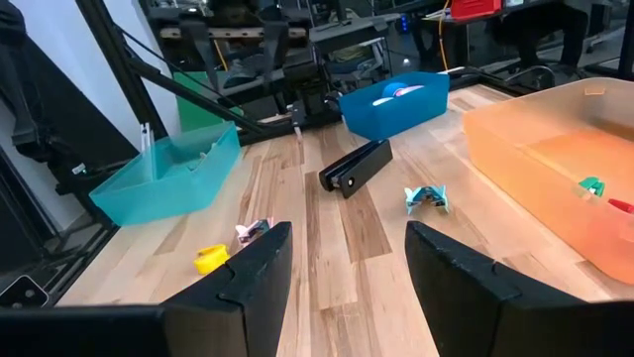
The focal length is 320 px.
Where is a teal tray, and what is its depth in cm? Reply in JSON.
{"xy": [165, 184], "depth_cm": 48.4}
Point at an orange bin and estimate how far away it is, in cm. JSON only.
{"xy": [549, 139], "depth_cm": 43.4}
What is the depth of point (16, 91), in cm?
66.2
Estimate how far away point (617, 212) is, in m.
0.211
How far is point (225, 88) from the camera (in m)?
1.122
